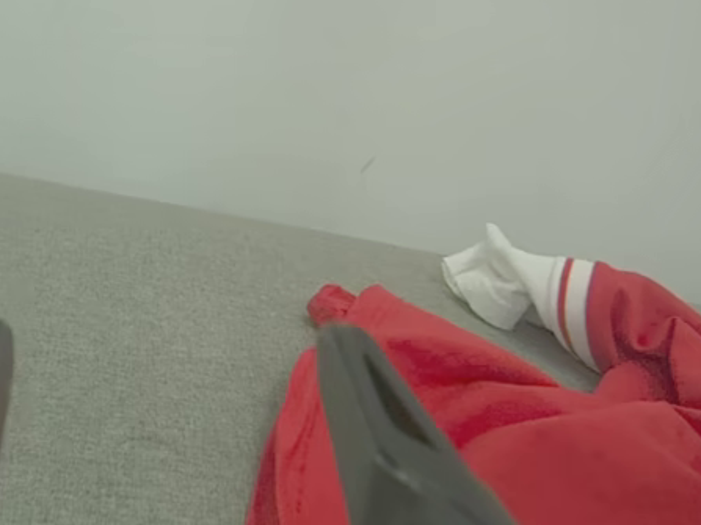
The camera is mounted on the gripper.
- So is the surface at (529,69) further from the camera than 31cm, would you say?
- Yes
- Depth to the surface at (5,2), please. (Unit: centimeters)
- 56.0cm
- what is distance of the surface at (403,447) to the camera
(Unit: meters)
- 0.085m
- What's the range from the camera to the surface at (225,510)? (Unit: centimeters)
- 24.2cm
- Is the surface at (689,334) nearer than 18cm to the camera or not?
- No
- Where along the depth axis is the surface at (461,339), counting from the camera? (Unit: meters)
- 0.334m
